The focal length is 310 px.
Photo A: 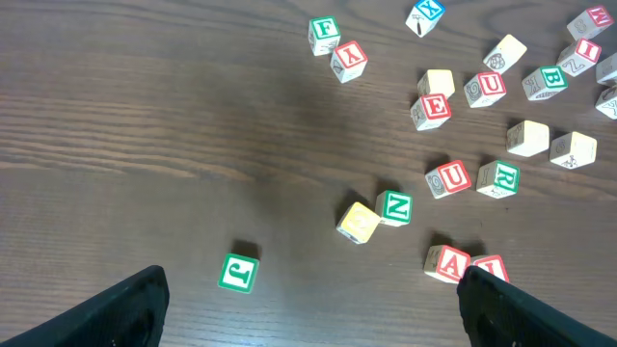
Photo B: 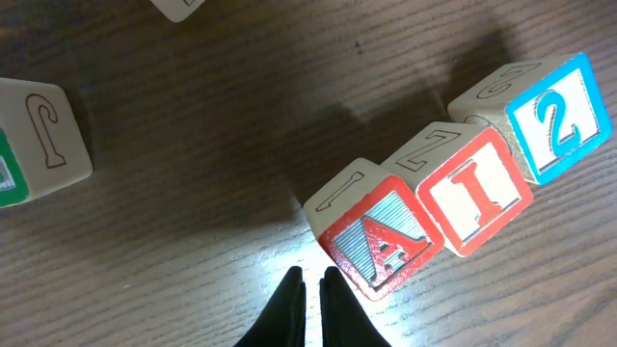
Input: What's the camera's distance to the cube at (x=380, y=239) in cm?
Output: It's 9.0 cm away.
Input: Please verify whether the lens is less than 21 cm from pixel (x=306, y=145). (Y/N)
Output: Y
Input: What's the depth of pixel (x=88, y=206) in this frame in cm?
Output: Around 10.3 cm.
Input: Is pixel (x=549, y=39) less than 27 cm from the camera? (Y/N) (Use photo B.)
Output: Y
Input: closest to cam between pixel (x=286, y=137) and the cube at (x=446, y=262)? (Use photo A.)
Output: It's the cube at (x=446, y=262).
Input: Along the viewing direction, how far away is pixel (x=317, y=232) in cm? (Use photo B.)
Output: 9.0 cm from the camera.
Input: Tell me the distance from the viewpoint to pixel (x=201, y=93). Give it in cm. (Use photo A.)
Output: Pixel (x=201, y=93) sits about 36.1 cm away.
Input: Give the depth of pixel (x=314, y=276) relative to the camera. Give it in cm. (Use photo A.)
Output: Roughly 31.8 cm.
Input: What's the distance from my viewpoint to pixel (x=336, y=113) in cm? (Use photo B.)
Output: Estimated at 11.1 cm.
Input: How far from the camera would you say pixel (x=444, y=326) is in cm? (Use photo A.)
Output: Maybe 31.7 cm.
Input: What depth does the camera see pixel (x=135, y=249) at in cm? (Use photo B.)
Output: Depth: 10.9 cm.
